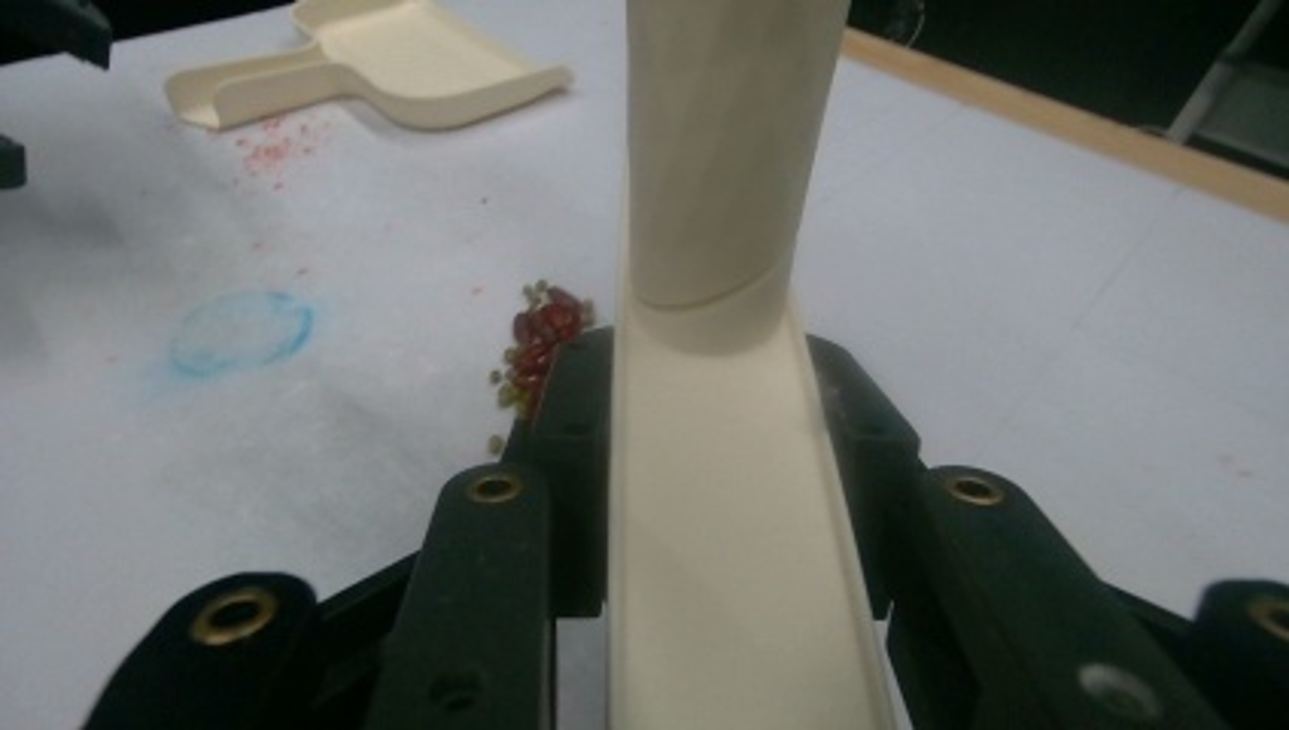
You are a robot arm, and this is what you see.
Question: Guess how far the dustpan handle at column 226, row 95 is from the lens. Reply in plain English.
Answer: Around 12.9 inches.

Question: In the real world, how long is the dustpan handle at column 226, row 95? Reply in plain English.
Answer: Approximately 3.3 inches.

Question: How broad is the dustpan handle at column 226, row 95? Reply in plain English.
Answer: roughly 1.3 inches

